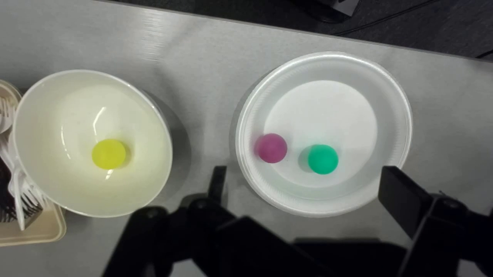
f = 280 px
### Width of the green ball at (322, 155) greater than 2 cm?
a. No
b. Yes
b

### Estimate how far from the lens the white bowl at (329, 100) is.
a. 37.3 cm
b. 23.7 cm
a

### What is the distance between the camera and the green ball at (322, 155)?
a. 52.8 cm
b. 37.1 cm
b

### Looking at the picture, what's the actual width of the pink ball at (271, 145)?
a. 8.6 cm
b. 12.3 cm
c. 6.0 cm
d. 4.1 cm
d

